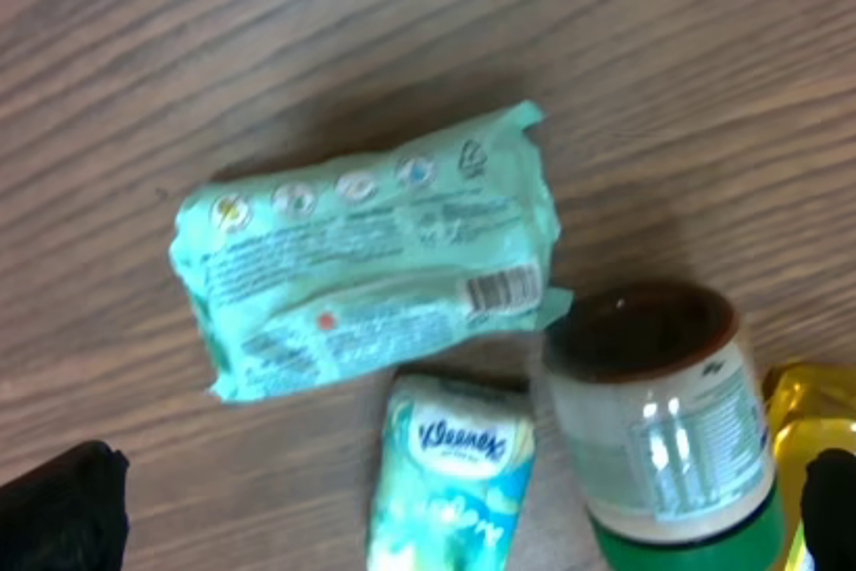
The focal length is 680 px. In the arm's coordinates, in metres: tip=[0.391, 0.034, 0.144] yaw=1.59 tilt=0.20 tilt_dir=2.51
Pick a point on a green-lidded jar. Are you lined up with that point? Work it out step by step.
Green-lidded jar: at (650, 376)
Going straight down, the gripper lands at: (435, 237)
Offset right in the picture ≈ 0.058 m
Offset up in the picture ≈ -0.031 m
Picture right, in the arm's axes = (cos(yaw), sin(yaw)) = (cos(1.59), sin(1.59)) = (-0.019, 1.000)
Picture up, in the arm's axes = (-sin(yaw), cos(yaw)) = (-1.000, -0.019)
Move = offset right · picture right + offset up · picture up = 0.058 · (-0.019, 1.000) + (-0.031) · (-1.000, -0.019) = (0.030, 0.059) m
Goal = tip + move = (0.391, 0.034) + (0.030, 0.059) = (0.421, 0.093) m
Length of the move = √(0.030² + 0.059²) = 0.066 m
Lined up (within 0.02 m)? 0.066 ≥ 0.02, so no
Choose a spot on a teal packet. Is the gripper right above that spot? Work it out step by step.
Teal packet: at (359, 259)
Going straight down, the gripper lands at: (435, 237)
Offset right in the picture ≈ -0.025 m
Offset up in the picture ≈ -0.007 m
Picture right, in the arm's axes = (cos(yaw), sin(yaw)) = (cos(1.59), sin(1.59)) = (-0.019, 1.000)
Picture up, in the arm's axes = (-sin(yaw), cos(yaw)) = (-1.000, -0.019)
Move = offset right · picture right + offset up · picture up = -0.025 · (-0.019, 1.000) + (-0.007) · (-1.000, -0.019) = (0.007, -0.025) m
Goal = tip + move = (0.391, 0.034) + (0.007, -0.025) = (0.398, 0.009) m
Length of the move = √(0.007² + (-0.025)²) = 0.026 m
Lined up (within 0.02 m)? 0.026 ≥ 0.02, so no
